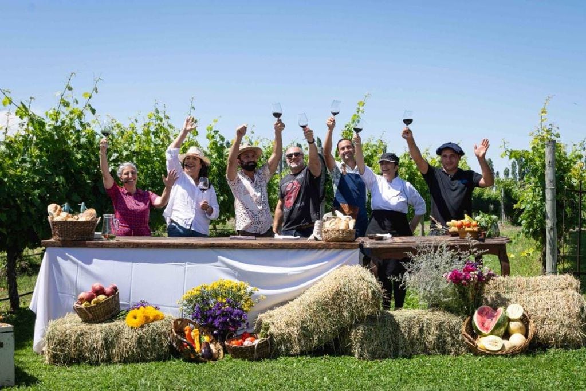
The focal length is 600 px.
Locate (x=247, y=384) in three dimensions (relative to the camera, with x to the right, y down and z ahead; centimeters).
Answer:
(-31, 130, 408)

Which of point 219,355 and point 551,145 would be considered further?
point 551,145

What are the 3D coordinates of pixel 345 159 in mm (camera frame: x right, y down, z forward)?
(519, -362, 5930)

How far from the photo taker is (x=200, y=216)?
18.9 feet

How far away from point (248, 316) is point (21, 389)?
1890 mm

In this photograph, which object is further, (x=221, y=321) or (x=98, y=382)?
(x=221, y=321)

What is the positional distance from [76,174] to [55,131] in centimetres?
55

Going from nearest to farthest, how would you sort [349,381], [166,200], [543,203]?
[349,381] < [166,200] < [543,203]

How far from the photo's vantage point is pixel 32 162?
6688mm

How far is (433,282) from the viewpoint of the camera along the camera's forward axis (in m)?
4.97

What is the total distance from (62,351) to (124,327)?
19.6 inches

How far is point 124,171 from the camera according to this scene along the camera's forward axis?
5699 mm

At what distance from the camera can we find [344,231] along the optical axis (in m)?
5.08

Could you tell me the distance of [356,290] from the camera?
470 centimetres

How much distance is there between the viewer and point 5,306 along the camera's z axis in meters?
7.54

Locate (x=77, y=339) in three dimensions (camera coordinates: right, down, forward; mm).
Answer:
(-1682, 1125, 4648)

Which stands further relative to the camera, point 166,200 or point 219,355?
point 166,200

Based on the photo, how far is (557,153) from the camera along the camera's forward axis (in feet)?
26.6

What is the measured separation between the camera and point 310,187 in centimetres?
569

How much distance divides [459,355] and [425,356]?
0.29 metres

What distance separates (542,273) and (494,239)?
9.42 ft

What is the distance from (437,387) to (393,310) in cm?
119

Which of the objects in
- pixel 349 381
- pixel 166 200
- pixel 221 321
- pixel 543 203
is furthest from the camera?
pixel 543 203
